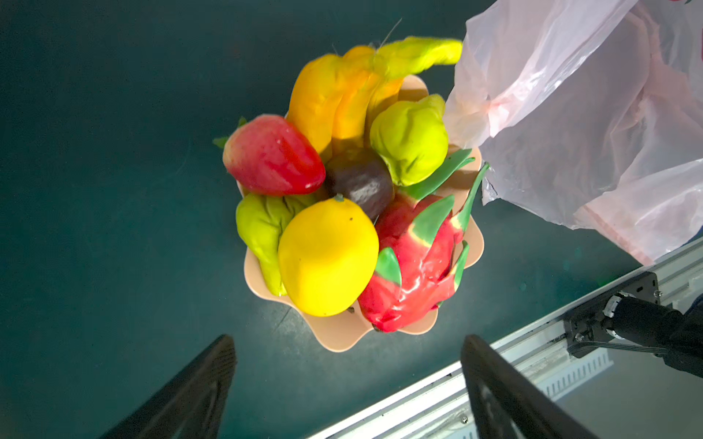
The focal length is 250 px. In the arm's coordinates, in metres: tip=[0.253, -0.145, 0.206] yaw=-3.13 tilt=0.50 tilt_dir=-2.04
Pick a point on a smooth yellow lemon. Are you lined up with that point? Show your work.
Smooth yellow lemon: pixel (327, 258)
Going straight down, the gripper lands at: (324, 295)
Error right in the image ≈ 0.001 m
Error up in the image ≈ 0.023 m
Image right, in the arm's axes = (cos(yaw), sin(yaw)) = (cos(-3.13), sin(-3.13)) = (-1.000, -0.012)
Image up, in the arm's axes = (-sin(yaw), cos(yaw)) = (0.012, -1.000)
Move = error right × image right + error up × image up = 0.001 × (-1.000, -0.012) + 0.023 × (0.012, -1.000) = (-0.001, -0.023) m
Target = tip + move = (0.253, -0.145) + (-0.001, -0.023) = (0.252, -0.168) m
Distance to move = √((-0.001)² + (-0.023)²) = 0.023 m
Lined up (within 0.02 m)? 0.023 ≥ 0.02, so no
